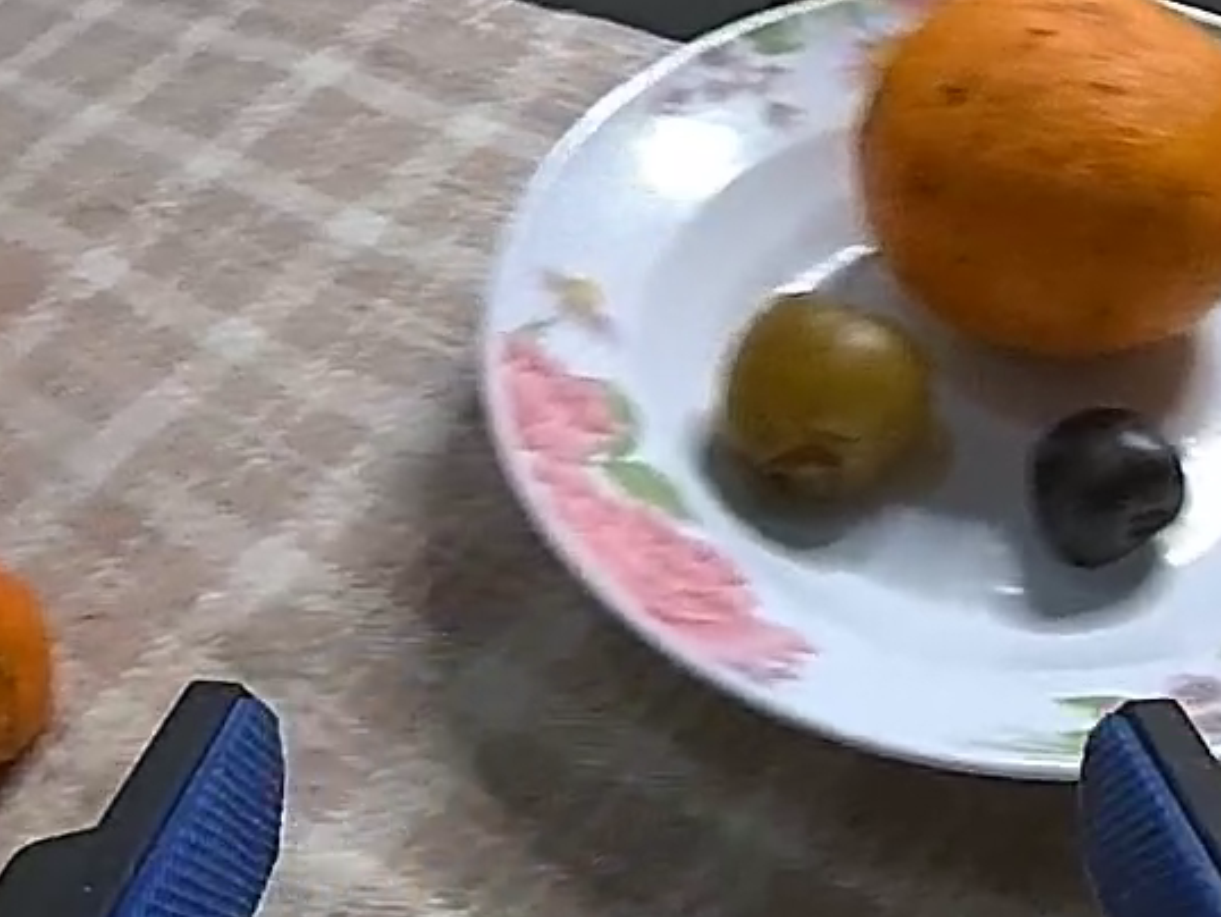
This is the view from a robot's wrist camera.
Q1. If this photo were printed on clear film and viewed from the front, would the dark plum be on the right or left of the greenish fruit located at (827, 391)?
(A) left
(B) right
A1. (B)

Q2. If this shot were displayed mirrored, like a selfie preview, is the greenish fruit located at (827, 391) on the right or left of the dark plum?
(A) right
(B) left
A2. (A)

